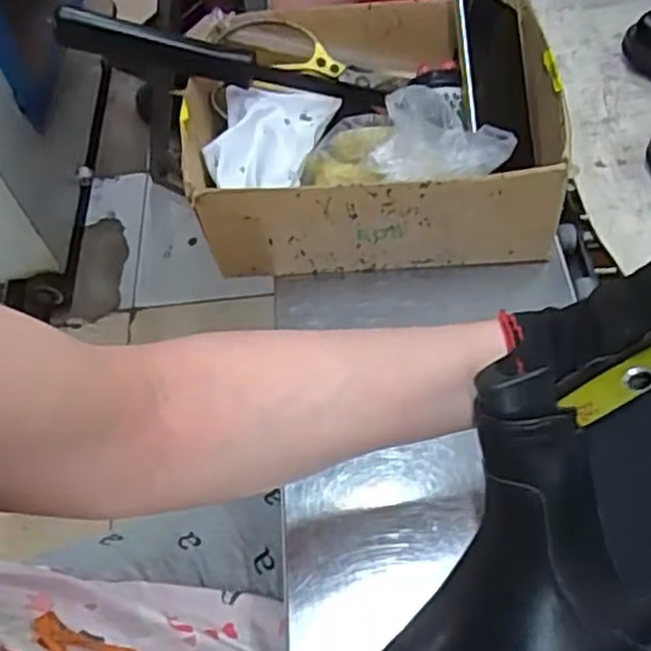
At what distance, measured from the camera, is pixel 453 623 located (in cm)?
36.9

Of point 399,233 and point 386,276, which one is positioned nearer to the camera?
point 399,233

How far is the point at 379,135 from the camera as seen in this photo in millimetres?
543

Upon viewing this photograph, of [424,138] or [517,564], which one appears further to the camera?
[424,138]

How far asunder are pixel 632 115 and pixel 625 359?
41.3 centimetres

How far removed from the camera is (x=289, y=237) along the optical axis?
541 millimetres

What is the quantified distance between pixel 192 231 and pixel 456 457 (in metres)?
1.149

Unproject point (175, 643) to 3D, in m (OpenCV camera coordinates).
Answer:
(-0.089, 0.188, 0.439)

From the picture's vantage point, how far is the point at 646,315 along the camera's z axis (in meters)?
0.345

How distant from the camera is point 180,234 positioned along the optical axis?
1.539 m

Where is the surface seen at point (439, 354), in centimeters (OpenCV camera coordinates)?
(5.7, 1.4, 36.2)

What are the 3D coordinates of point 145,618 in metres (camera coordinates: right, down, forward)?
(-0.105, 0.171, 0.432)

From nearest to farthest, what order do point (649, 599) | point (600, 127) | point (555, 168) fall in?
1. point (649, 599)
2. point (555, 168)
3. point (600, 127)

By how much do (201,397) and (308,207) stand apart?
0.703 feet

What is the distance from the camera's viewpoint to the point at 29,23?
1526 millimetres

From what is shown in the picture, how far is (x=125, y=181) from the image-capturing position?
5.398ft

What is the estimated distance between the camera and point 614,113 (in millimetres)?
685

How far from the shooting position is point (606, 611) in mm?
343

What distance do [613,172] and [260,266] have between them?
1.071ft

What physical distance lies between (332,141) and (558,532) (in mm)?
335

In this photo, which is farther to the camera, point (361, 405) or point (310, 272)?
point (310, 272)

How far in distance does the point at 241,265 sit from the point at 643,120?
39.8 centimetres

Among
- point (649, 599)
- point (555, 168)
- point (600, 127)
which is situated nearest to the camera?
point (649, 599)
